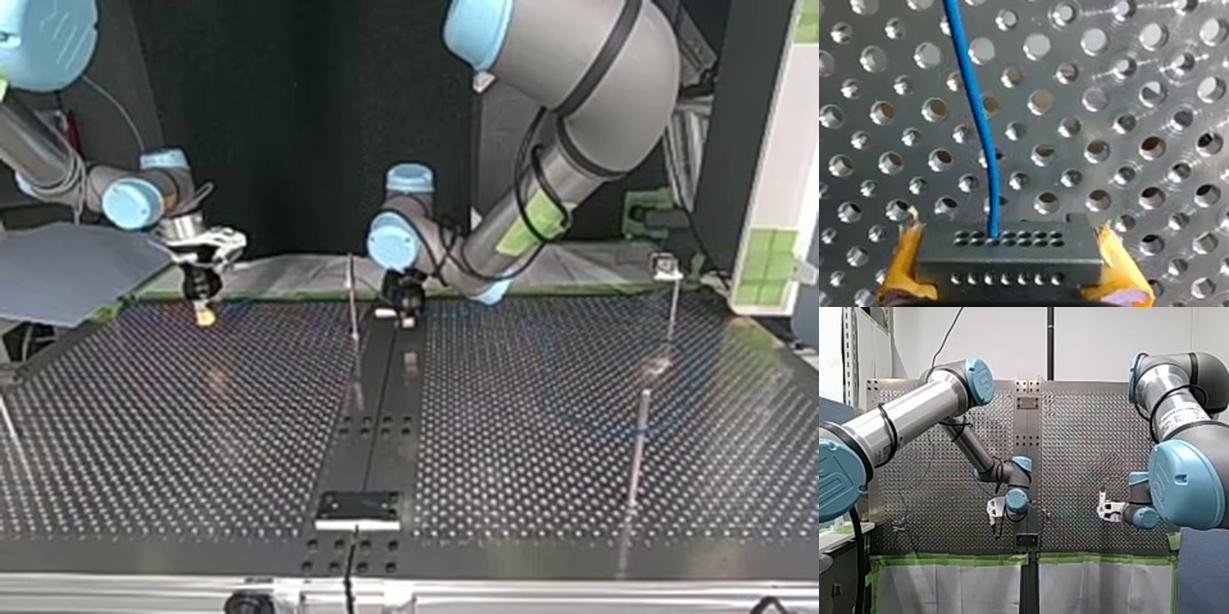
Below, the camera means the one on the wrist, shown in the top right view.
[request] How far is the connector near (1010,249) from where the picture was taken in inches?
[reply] approx. 5 inches
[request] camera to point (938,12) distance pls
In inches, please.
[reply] approx. 7 inches
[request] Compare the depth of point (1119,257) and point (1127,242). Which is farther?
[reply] point (1127,242)
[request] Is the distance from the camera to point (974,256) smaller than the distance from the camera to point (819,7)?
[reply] yes
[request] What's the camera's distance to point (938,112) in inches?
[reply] approx. 8 inches
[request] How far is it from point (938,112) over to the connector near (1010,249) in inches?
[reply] approx. 4 inches
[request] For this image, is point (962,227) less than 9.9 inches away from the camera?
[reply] yes
